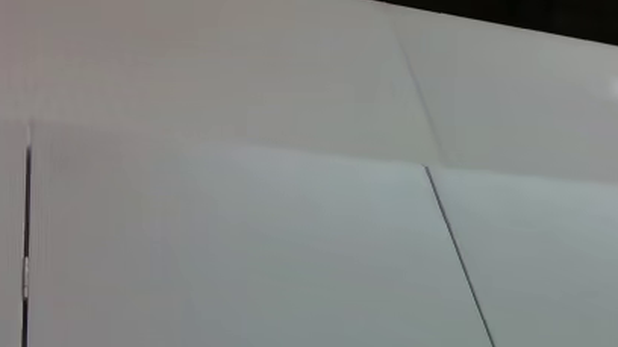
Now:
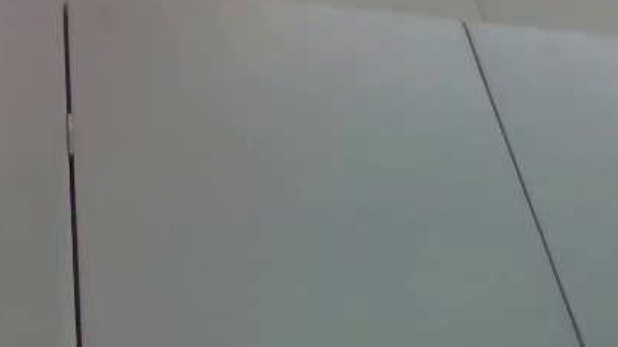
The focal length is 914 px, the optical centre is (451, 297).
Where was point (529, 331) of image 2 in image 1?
out of view
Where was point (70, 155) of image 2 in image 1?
[24, 299]
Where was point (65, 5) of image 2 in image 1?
[29, 149]
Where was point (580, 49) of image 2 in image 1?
[539, 191]
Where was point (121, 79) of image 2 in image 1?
[81, 221]
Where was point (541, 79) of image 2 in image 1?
[501, 220]
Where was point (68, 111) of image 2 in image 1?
[25, 254]
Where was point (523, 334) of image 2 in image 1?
out of view
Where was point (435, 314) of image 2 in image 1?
out of view
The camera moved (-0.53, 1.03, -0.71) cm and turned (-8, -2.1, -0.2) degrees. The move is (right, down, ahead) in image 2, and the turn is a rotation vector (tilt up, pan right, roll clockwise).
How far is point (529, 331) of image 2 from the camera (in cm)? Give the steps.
Match in image 1: out of view, so can't triangulate
Depth by eye ≈ 78.1 cm
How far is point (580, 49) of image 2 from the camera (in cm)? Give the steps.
Match in image 1: (539, 191)
Lens distortion: small
Corrected for the turn = (539, 191) rotated by (8, 2.1, 0.2) degrees = (576, 58)
Parallax in y = 58 - 49 = 9 px, too small to triangulate
Depth by eye ≈ 106.5 cm
